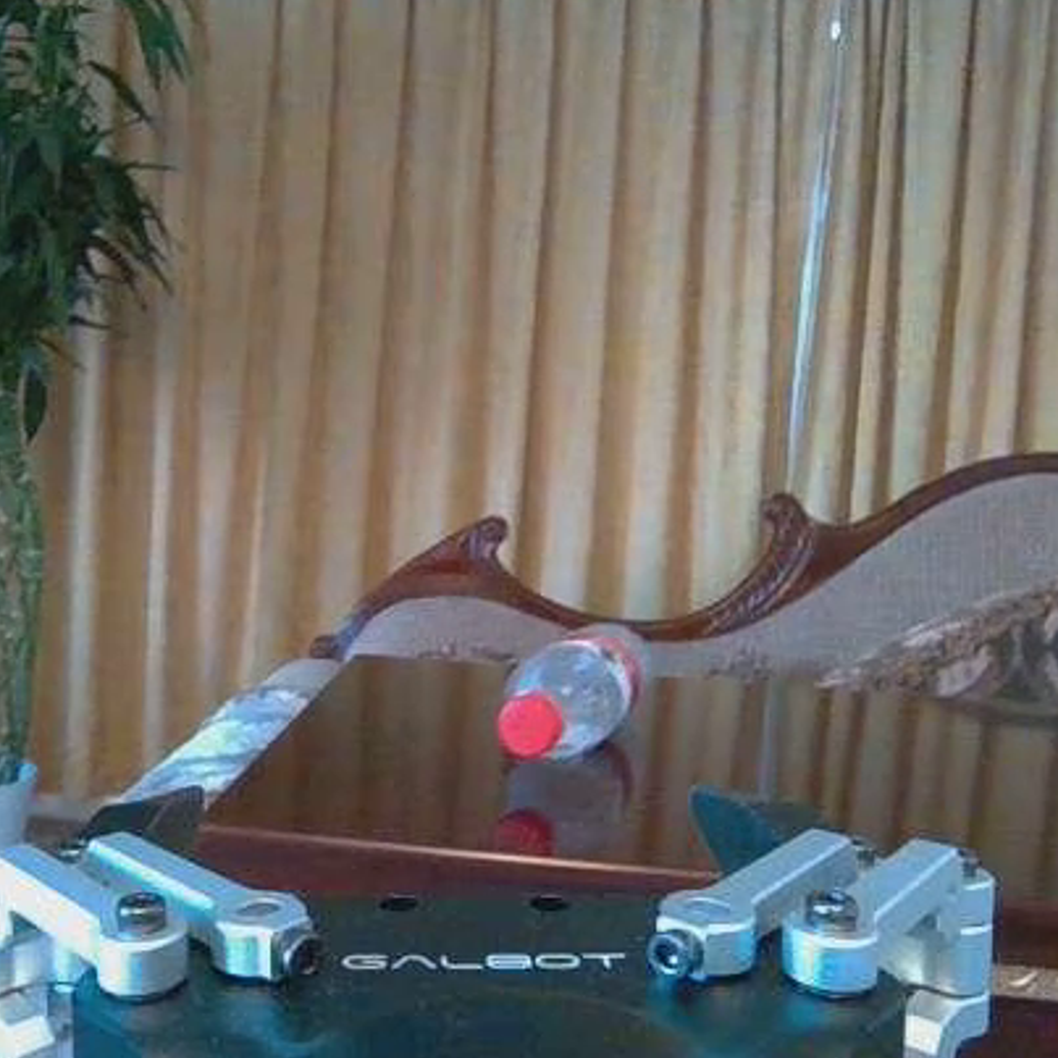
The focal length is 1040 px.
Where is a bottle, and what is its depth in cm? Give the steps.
Pixel: (571, 691)
Endpoints: (549, 647), (597, 743)
Span in the image = √((597 − 549)² + (743 − 647)²) = 107 px
Real span ≈ 6.2 cm
Depth = focal length × real span / span in the image = 1040 × 6.2 / 107 = 60.3 cm
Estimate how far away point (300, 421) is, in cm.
258.8
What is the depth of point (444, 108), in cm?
249.9
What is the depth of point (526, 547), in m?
2.540
